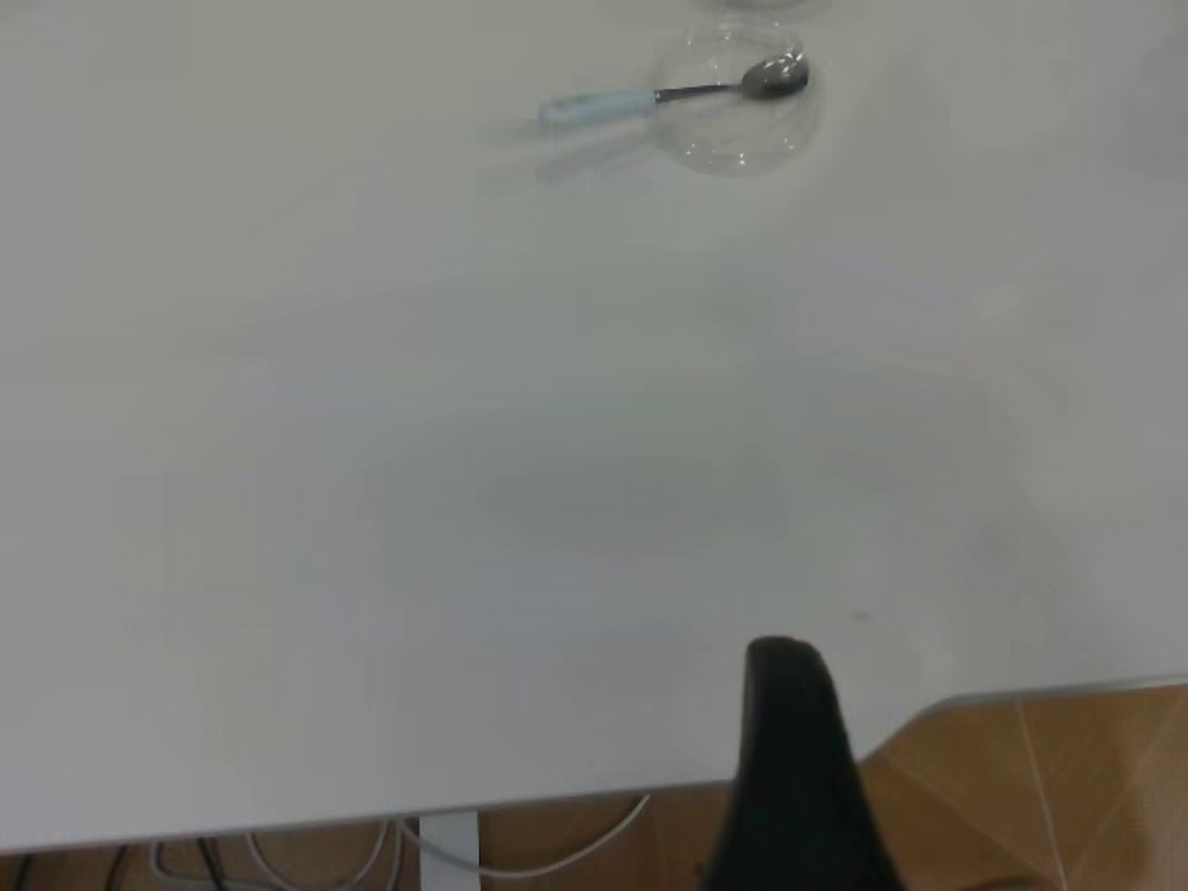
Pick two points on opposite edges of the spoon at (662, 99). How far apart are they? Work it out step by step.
Physical size ≈ 13.2 cm
Edge pixels: (549, 124), (809, 67)
Apparent size = √((809 - 549)² + (124 - 67)²) = 266 px
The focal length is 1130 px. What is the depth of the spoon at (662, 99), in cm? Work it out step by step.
Distance = focal length · physical size / apparent size = 1130 · 13.2 / 266 = 56.1 cm
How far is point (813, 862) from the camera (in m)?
0.08
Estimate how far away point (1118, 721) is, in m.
1.21
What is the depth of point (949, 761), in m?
1.20
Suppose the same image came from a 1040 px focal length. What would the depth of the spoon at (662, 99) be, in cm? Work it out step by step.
Distance = focal length · physical size / apparent size = 1040 · 13.2 / 266 = 51.6 cm
